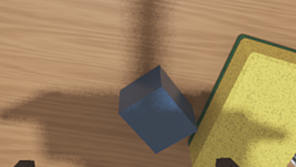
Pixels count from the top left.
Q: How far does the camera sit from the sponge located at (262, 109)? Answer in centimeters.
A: The sponge located at (262, 109) appears at a camera distance of 22.7 cm.
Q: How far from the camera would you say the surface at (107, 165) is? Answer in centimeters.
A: Measured from the camera, the surface at (107, 165) is 28.6 cm away.
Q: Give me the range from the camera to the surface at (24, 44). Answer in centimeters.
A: The surface at (24, 44) sits 23.4 cm from the camera.
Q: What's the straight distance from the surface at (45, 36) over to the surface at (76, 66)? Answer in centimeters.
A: The actual distance between the surface at (45, 36) and the surface at (76, 66) is close to 2.8 cm.
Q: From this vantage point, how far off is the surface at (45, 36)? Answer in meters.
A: The surface at (45, 36) has a depth from the camera of 0.231 m.
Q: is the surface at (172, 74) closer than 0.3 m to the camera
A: yes
